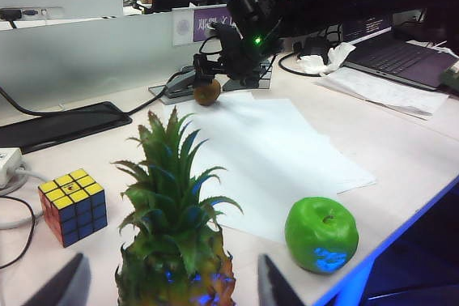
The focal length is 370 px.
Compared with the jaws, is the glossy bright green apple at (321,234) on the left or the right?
right
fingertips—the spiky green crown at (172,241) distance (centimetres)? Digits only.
17.9
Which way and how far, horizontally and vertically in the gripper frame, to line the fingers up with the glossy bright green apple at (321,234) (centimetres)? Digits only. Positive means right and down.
12.9, 22.6
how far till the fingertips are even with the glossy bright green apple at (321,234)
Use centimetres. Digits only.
21.9
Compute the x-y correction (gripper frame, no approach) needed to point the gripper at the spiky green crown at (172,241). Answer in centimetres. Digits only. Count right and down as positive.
-1.7, 13.0
